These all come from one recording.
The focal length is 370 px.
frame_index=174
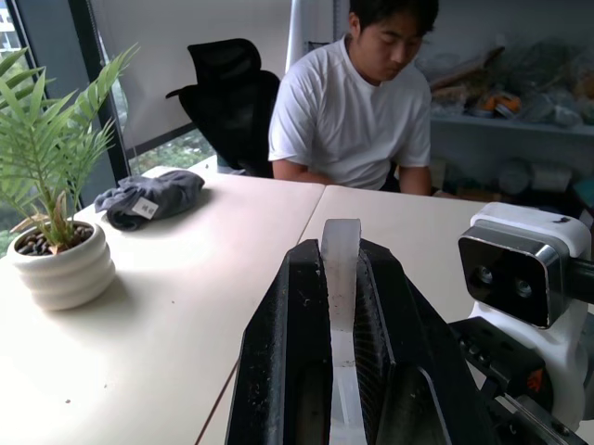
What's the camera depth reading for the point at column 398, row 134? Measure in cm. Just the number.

102.1

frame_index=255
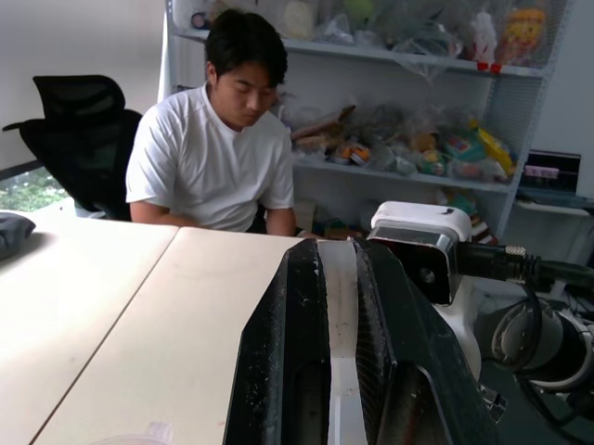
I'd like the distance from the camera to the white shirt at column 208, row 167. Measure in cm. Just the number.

98.7

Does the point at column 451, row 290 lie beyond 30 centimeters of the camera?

No.

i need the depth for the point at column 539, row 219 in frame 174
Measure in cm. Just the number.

15.3

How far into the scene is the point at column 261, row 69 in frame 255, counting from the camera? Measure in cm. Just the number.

81.7

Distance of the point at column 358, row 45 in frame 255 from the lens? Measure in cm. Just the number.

142.9

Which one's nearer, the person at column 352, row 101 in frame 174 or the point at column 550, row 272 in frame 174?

point at column 550, row 272 in frame 174

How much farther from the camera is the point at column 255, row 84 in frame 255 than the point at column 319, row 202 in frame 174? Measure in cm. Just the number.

16.7

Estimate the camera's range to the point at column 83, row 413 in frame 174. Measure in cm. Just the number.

30.8

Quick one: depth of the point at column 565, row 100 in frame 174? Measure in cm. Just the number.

127.6

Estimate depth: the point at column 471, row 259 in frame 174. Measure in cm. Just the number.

17.4

